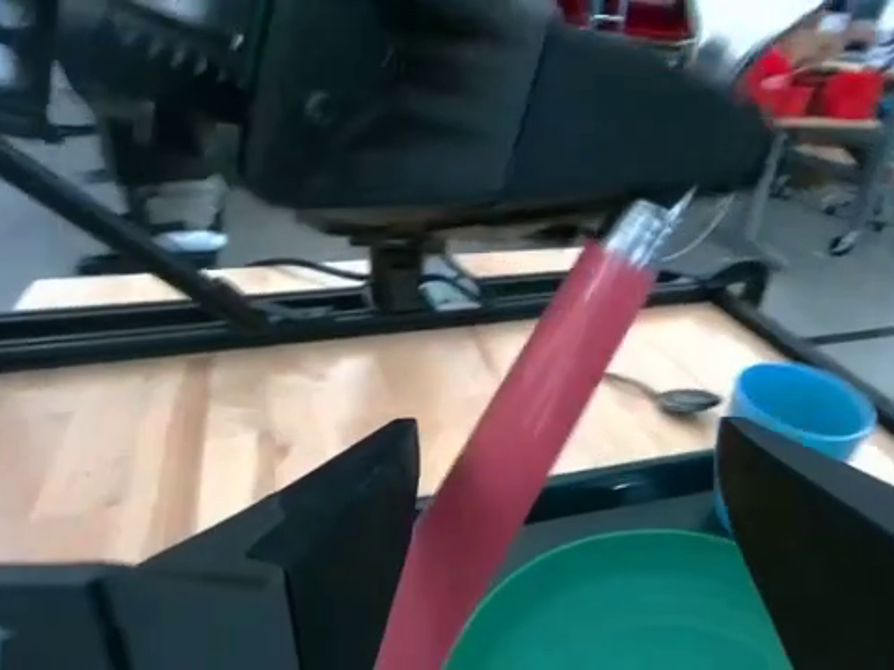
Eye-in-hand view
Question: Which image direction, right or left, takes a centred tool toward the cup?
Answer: Right

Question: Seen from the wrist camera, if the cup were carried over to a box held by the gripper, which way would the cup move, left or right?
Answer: Left

